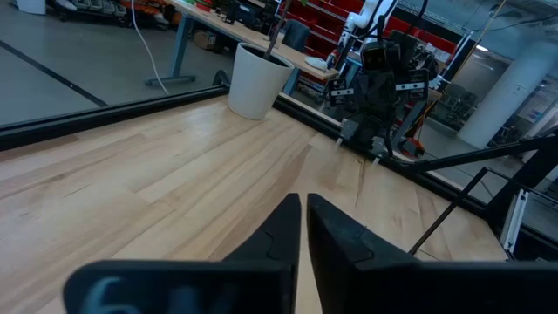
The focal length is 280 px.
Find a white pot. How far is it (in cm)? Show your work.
Pixel: (260, 77)
Edge pixels: (233, 74), (278, 93)
Size in pixels = sqrt((278 - 233)^2 + (93 - 74)^2) = 49 px
True size: about 10.6 cm
Distance from the camera = focal length * true size / size in pixels = 280 * 10.6 / 49 = 60.6 cm
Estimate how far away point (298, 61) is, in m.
2.08
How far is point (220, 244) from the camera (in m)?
0.31
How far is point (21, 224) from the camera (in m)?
0.24
